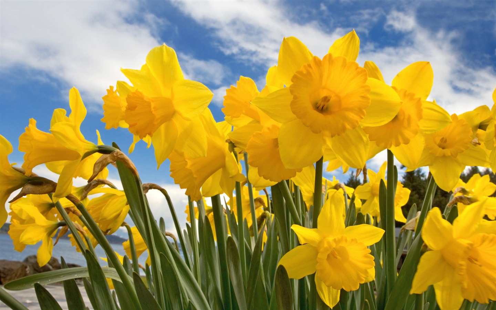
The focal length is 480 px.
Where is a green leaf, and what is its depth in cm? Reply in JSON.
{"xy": [57, 277], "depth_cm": 40.4}
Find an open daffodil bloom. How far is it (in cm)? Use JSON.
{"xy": [332, 252], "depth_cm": 38.6}
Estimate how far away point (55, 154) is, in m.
0.389
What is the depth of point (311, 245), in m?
0.390
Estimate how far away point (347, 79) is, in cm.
34.0
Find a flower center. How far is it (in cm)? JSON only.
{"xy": [343, 262], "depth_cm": 38.1}
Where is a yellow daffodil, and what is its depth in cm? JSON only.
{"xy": [326, 103], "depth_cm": 34.1}
